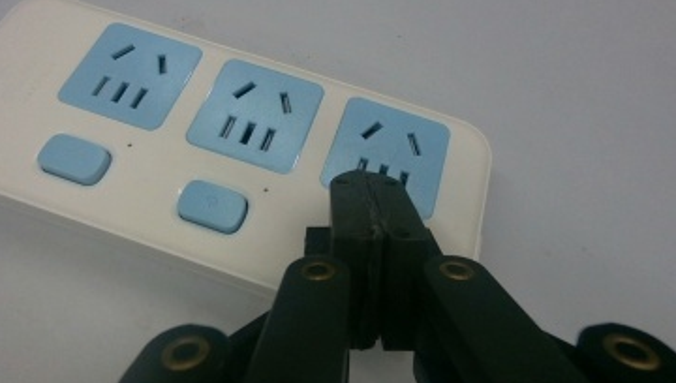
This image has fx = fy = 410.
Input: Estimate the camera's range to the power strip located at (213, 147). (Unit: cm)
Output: 11.8 centimeters from the camera.
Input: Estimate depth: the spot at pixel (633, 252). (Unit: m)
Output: Roughly 0.153 meters from the viewpoint.
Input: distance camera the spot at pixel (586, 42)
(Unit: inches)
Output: Approximately 7.7 inches.
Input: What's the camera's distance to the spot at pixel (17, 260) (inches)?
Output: The camera is 5.0 inches from the spot at pixel (17, 260).
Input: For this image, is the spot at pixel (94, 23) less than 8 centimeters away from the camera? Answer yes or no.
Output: No
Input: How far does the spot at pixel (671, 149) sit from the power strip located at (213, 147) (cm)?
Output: It's about 18.5 centimeters.
